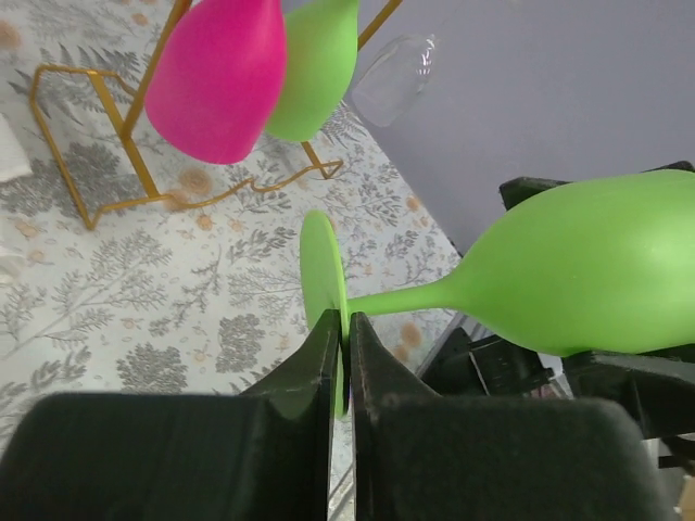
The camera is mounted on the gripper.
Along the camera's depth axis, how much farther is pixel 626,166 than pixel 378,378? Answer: Approximately 55.8cm.
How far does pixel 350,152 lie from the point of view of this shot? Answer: Approximately 71.5cm.
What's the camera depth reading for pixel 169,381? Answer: Approximately 39.0cm.
